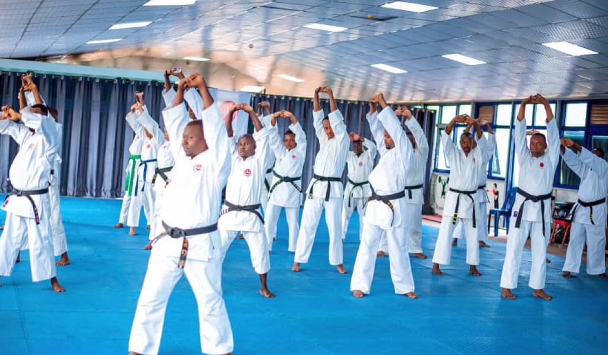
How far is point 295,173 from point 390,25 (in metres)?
2.58

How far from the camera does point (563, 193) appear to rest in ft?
39.3

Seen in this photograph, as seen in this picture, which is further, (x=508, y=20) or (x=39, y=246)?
(x=508, y=20)

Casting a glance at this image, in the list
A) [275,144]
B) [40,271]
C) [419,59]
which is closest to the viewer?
[40,271]

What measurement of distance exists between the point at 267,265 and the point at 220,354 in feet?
5.84

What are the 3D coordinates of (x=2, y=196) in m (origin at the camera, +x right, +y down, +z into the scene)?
(-5.13, 0.32, 11.41)

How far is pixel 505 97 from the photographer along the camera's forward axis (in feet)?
42.3

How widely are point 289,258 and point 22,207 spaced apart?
10.6 ft

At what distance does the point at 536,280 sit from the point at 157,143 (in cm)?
466

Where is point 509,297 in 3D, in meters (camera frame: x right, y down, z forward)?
(1.89, 1.11, 6.12)

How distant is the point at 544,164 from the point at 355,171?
9.20 ft

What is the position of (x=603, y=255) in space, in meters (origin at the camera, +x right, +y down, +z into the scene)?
(3.48, 0.91, 7.71)

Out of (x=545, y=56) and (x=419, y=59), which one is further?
(x=419, y=59)

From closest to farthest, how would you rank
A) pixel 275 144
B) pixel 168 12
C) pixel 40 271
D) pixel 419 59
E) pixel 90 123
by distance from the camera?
pixel 40 271 < pixel 275 144 < pixel 168 12 < pixel 419 59 < pixel 90 123

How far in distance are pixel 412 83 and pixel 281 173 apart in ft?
20.0

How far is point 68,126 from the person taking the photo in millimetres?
12433

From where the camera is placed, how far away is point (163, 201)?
364 centimetres

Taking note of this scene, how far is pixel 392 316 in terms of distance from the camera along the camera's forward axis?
16.9ft

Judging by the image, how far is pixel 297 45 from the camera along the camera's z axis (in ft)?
36.7

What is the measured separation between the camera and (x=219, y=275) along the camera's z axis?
3664 mm

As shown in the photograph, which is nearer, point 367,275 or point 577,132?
point 367,275

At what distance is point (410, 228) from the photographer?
828 cm

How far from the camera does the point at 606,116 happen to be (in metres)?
11.5
